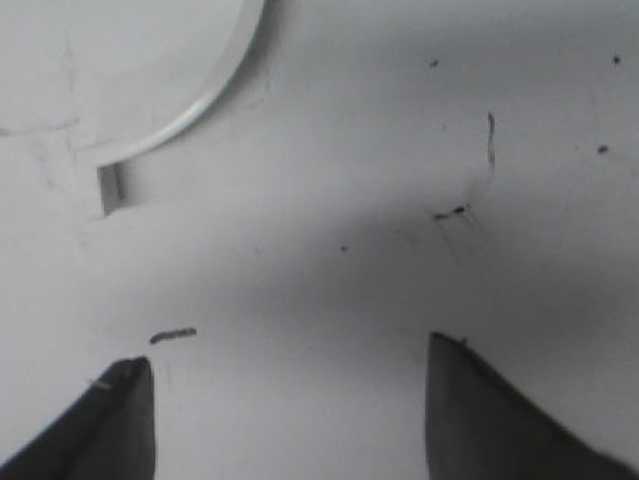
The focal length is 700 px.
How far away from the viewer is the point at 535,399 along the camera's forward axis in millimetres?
245

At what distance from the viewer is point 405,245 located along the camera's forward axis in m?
0.231

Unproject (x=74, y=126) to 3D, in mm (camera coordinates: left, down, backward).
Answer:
(77, -36, -217)

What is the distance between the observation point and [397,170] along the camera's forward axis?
0.743 ft

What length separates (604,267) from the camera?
238mm

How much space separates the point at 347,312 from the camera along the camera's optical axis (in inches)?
9.22

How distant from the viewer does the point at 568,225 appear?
0.770ft

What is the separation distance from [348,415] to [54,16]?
15.9cm

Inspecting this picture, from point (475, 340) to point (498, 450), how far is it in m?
0.156

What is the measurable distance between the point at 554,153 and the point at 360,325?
0.083 meters

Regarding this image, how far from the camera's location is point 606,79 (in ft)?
0.743

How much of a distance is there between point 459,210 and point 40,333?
0.143 m

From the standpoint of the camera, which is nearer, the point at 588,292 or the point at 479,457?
the point at 479,457

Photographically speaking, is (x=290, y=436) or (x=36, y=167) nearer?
(x=36, y=167)

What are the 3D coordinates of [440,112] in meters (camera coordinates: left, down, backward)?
(-0.038, -0.041, -0.224)

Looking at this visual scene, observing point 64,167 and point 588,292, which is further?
point 588,292

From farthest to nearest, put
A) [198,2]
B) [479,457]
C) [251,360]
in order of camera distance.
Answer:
[251,360] → [198,2] → [479,457]

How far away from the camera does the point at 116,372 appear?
10.6 cm

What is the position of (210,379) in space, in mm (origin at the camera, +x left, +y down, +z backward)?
(37, 46, -235)

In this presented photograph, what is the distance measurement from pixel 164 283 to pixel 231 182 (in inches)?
1.57

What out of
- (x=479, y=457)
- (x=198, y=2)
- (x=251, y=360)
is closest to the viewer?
(x=479, y=457)

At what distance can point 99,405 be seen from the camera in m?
0.094

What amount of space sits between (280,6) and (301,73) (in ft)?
0.070
